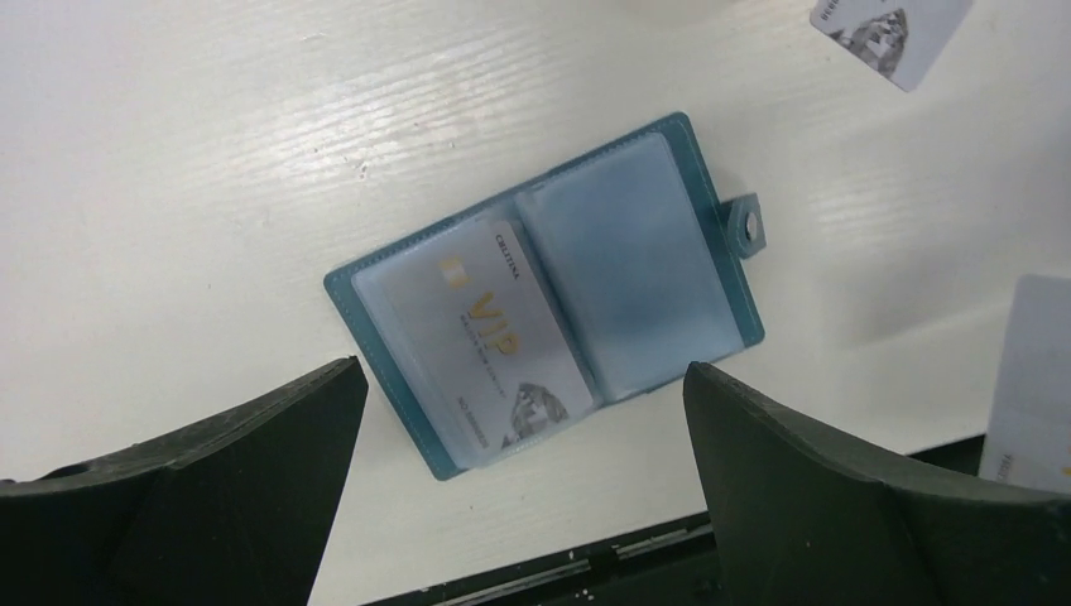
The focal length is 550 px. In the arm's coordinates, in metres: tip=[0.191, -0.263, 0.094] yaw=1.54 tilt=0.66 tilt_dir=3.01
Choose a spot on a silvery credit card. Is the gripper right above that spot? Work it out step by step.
Silvery credit card: pixel (489, 350)
Where the gripper would land: (519, 310)
Gap right in the image: about -0.013 m
Gap up in the image: about -0.016 m
Image right, in the arm's axes = (cos(yaw), sin(yaw)) = (cos(1.54), sin(1.54)) = (0.031, 1.000)
Image up, in the arm's axes = (-sin(yaw), cos(yaw)) = (-1.000, 0.031)
Move = gap right * image right + gap up * image up = -0.013 * (0.031, 1.000) + (-0.016) * (-1.000, 0.031) = (0.016, -0.013) m
Target = tip + move = (0.191, -0.263) + (0.016, -0.013) = (0.207, -0.276) m
Distance to move = sqrt(0.016^2 + (-0.013)^2) = 0.021 m
Lined up (within 0.02 m)? 0.021 >= 0.02, so no
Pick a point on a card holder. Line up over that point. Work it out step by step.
Card holder: pixel (544, 306)
Where the gripper would land: (519, 310)
Gap right in the image: about 0.010 m
Gap up in the image: about 0.001 m
Image right, in the arm's axes = (cos(yaw), sin(yaw)) = (cos(1.54), sin(1.54)) = (0.031, 1.000)
Image up, in the arm's axes = (-sin(yaw), cos(yaw)) = (-1.000, 0.031)
Move = gap right * image right + gap up * image up = 0.010 * (0.031, 1.000) + 0.001 * (-1.000, 0.031) = (-0.001, 0.010) m
Target = tip + move = (0.191, -0.263) + (-0.001, 0.010) = (0.190, -0.253) m
Distance to move = sqrt((-0.001)^2 + 0.010^2) = 0.010 m
Lined up to begin with (within 0.02 m)? 0.010 < 0.02, so yes
